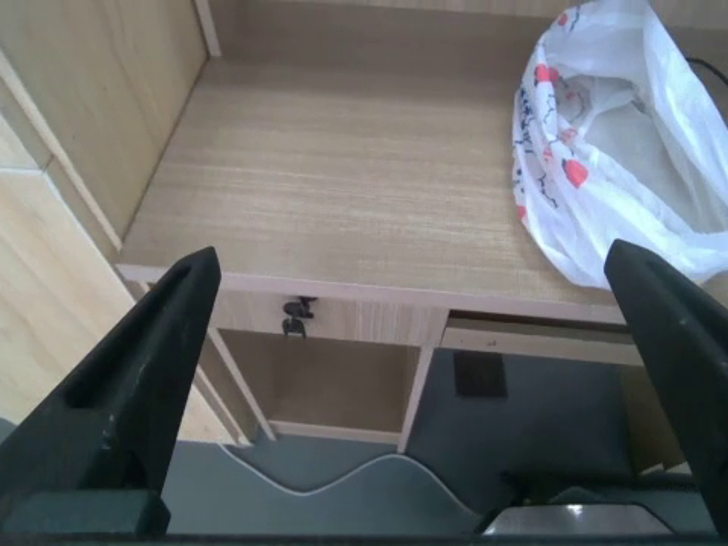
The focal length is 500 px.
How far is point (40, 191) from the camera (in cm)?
38.6
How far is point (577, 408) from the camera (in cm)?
111.7
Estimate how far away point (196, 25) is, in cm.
58.7
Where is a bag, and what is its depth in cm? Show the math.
Position in the image: (631, 173)
Opposite edges: (519, 212), (715, 107)
Size in pixels = sqrt((715 - 519)^2 + (212 - 107)^2) = 222 px
True size: about 21.0 cm
Depth = focal length * true size / size in pixels = 500 * 21.0 / 222 = 47.3 cm
